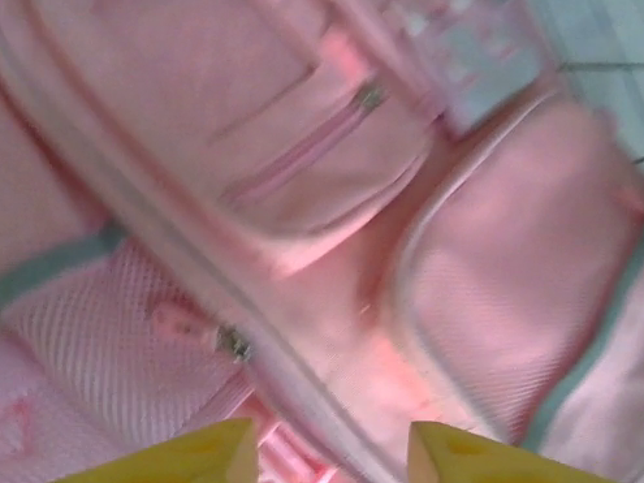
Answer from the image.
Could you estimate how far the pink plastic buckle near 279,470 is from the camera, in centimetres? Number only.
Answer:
19.7
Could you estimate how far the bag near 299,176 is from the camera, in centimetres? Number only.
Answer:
21.4
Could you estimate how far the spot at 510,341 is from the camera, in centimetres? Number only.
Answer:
20.4
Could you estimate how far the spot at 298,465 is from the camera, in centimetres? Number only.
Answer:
20.1
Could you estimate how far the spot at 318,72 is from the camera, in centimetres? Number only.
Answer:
24.4
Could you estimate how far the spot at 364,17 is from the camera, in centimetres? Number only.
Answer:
26.0
